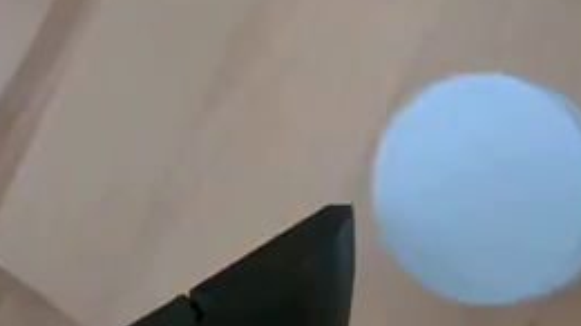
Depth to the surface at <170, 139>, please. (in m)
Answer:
roughly 0.202 metres
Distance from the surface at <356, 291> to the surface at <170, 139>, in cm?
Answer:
roughly 6.4 centimetres
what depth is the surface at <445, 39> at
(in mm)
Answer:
roughly 174 millimetres
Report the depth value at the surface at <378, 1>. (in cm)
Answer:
roughly 18.1 centimetres
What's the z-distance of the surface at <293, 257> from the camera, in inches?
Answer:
roughly 3.5 inches
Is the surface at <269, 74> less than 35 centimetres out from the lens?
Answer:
yep
